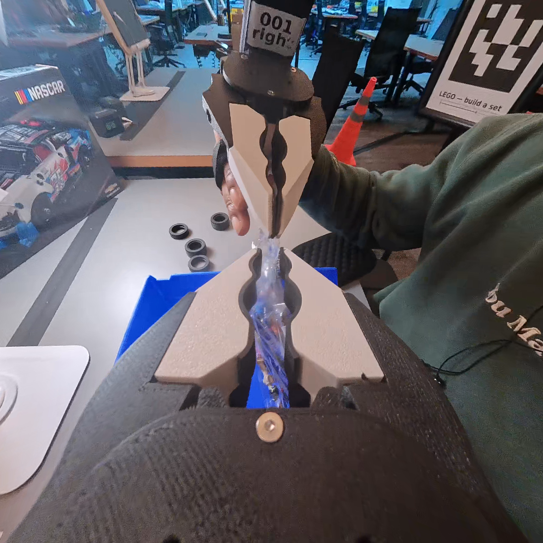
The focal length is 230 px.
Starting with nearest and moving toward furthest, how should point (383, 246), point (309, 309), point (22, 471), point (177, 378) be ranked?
point (177, 378) → point (309, 309) → point (22, 471) → point (383, 246)

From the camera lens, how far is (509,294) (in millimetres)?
231

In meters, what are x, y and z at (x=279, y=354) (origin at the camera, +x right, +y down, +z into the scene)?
(0.005, 0.052, 0.144)

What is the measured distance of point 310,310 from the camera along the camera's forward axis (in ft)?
0.284

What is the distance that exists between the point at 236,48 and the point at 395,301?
4.837 feet

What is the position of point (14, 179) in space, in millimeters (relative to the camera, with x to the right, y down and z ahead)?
(-477, -171, 423)

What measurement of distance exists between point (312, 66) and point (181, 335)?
20.296ft

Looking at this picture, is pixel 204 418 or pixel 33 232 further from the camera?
pixel 33 232

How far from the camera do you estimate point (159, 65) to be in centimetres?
400.3

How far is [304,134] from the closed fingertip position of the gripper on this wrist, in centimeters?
9.1

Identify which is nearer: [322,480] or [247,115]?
[322,480]

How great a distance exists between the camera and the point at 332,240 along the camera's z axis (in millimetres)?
504

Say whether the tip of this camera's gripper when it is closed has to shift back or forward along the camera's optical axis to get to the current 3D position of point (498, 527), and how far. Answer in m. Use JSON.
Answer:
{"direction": "back", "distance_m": 0.112}

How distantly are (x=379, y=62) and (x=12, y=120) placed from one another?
356.8 centimetres

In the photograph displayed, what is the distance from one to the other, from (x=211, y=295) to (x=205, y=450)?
5.5cm

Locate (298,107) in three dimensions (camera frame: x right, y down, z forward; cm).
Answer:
(2.1, -12.9, 17.9)

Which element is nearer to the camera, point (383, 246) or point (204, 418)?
point (204, 418)

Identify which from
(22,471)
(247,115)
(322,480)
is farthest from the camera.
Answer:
(22,471)

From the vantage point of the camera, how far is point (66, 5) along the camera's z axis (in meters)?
2.519

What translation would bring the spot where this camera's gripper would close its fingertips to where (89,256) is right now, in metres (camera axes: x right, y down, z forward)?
(-0.388, -0.017, 0.332)

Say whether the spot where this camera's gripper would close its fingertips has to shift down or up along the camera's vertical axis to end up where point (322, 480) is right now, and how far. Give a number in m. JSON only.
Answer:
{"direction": "down", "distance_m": 0.054}

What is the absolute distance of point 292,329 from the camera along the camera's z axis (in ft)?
0.259

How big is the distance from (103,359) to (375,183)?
511 mm

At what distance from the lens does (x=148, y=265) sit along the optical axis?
1.549 feet

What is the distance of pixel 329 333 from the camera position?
0.078 meters

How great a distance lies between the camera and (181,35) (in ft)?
15.990

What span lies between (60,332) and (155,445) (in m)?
0.467
